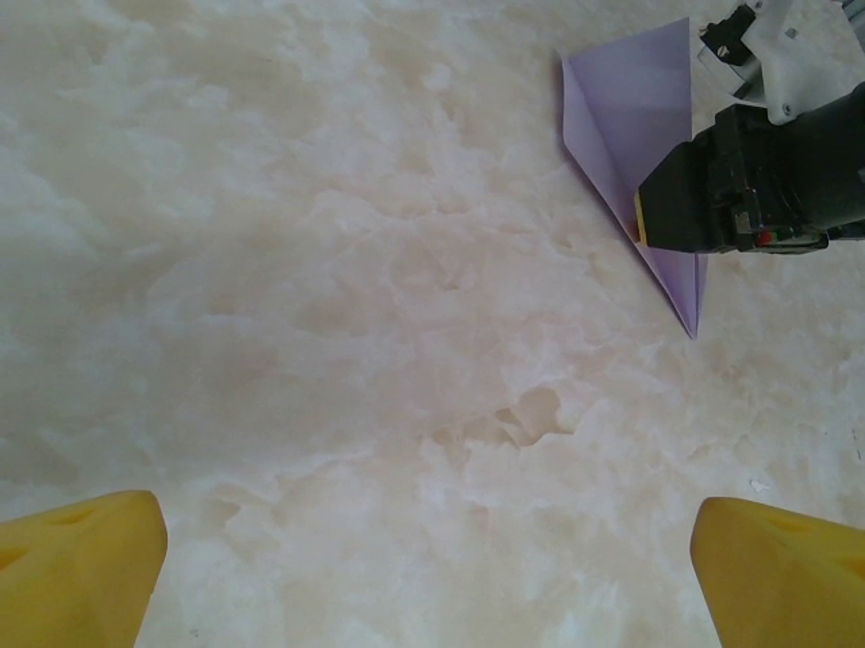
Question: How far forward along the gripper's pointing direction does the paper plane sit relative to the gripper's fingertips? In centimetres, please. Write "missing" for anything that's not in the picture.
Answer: 30.6 centimetres or so.

